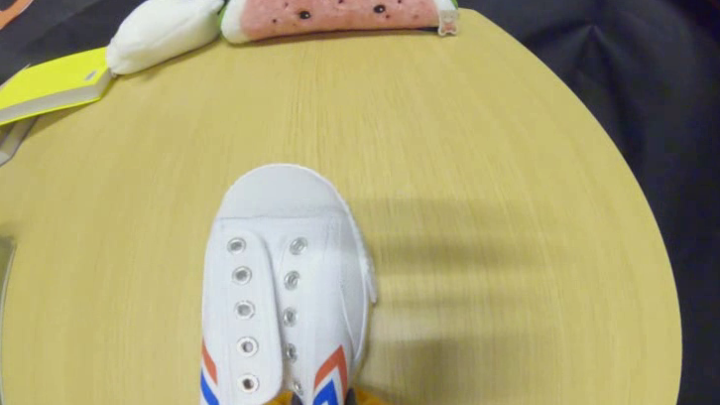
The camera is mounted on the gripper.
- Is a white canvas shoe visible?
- Yes
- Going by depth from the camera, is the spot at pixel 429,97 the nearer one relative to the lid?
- I can't find the lid in this picture.
